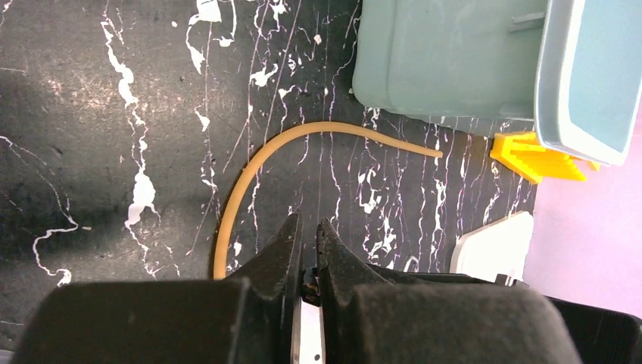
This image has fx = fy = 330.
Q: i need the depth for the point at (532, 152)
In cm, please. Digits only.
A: 47.0
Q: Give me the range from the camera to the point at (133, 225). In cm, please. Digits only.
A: 16.9
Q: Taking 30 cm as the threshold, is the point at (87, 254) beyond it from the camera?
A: Nope.
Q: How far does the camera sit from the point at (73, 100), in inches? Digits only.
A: 5.7
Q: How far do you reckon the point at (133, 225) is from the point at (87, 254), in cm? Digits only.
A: 2.4
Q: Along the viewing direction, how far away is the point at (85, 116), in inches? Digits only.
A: 5.8
